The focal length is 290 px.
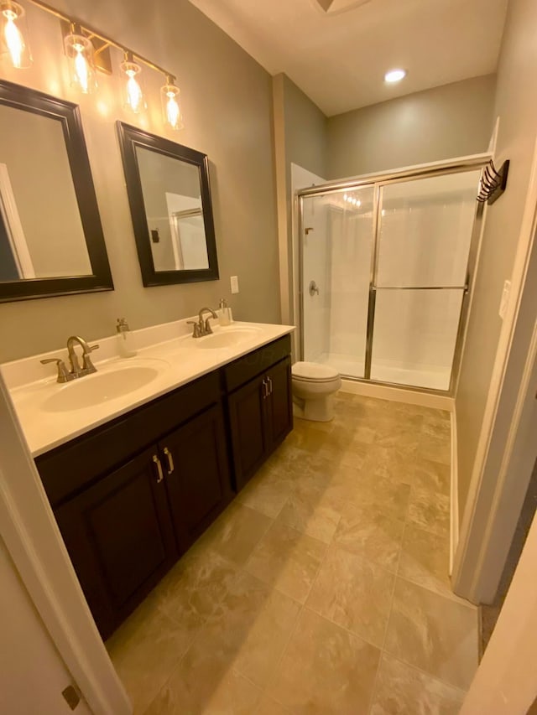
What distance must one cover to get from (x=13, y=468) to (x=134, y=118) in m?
1.55

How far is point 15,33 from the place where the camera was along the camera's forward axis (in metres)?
0.93

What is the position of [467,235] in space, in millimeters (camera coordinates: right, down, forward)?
(1816, -1109, 2670)

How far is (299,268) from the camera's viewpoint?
8.87 ft

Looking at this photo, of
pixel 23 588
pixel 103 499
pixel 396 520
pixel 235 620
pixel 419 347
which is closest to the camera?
pixel 23 588

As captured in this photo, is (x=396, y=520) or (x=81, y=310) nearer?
(x=81, y=310)

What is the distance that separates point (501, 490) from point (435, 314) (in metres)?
2.39

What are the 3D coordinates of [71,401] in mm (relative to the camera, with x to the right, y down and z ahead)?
(-746, 169, 1111)

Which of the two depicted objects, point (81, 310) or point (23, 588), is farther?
point (81, 310)

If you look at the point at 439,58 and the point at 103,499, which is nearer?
the point at 103,499

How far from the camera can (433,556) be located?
4.22 feet

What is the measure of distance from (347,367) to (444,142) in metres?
2.15

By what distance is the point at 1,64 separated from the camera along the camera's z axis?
3.15 ft

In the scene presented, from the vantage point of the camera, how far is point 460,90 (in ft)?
7.74

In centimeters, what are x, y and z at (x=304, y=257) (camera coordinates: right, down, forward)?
(35, -95, 279)

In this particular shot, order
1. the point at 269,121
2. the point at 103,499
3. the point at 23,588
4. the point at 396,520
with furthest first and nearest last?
the point at 269,121 > the point at 396,520 > the point at 103,499 > the point at 23,588

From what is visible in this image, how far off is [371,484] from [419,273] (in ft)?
7.36

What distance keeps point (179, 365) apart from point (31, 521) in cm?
76

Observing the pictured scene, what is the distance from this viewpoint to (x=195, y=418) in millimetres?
1202

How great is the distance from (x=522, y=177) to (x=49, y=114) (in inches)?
64.2

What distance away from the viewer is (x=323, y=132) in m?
2.81

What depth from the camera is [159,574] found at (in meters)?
1.12

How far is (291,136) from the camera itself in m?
2.29
